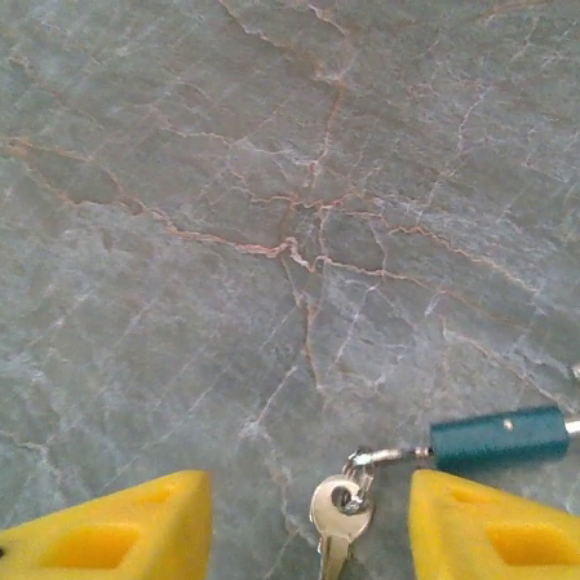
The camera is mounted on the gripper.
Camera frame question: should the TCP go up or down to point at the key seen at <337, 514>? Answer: Down, in its own frame.
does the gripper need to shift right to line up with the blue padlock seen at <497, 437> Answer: yes
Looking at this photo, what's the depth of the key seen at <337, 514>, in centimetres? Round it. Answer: Around 12 centimetres.
